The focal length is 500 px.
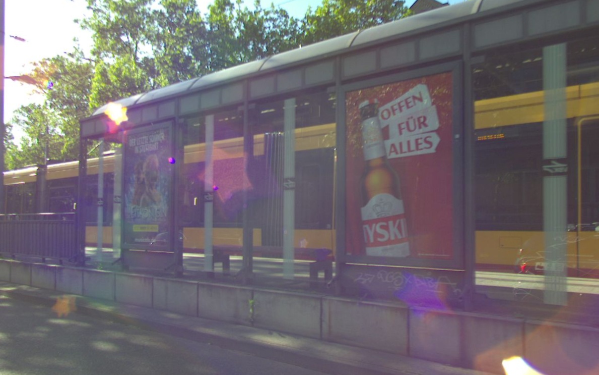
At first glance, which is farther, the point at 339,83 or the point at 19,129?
the point at 19,129

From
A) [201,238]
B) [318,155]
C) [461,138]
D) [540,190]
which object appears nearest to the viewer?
[540,190]

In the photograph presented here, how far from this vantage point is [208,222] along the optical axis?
672 centimetres

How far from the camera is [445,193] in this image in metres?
4.75

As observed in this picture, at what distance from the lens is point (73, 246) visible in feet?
28.7

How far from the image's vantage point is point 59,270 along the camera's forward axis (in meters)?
8.77

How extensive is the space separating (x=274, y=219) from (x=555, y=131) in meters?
7.21

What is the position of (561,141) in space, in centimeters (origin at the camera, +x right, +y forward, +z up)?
(212, 430, 36)

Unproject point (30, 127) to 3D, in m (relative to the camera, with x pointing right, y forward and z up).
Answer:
(-27.02, 48.81, 5.86)

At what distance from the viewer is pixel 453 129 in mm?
4766

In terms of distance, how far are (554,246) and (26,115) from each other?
63.6 m

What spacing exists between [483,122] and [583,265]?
3999mm

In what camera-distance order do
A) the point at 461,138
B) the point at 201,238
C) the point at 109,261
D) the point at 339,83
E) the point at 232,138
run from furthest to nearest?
the point at 232,138 > the point at 109,261 > the point at 201,238 > the point at 339,83 > the point at 461,138

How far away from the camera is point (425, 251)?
4824 millimetres

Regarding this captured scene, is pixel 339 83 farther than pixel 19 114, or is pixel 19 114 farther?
pixel 19 114

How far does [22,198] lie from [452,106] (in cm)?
1810

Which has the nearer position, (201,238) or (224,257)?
(201,238)

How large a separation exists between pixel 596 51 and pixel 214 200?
4.71m

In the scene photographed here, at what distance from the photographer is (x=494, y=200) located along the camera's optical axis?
4.65 metres

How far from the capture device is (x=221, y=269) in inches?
273

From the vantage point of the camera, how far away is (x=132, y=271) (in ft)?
24.3

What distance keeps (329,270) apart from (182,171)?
2.62 meters

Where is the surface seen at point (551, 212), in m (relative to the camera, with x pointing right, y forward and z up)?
(2.07, 4.31, -0.21)
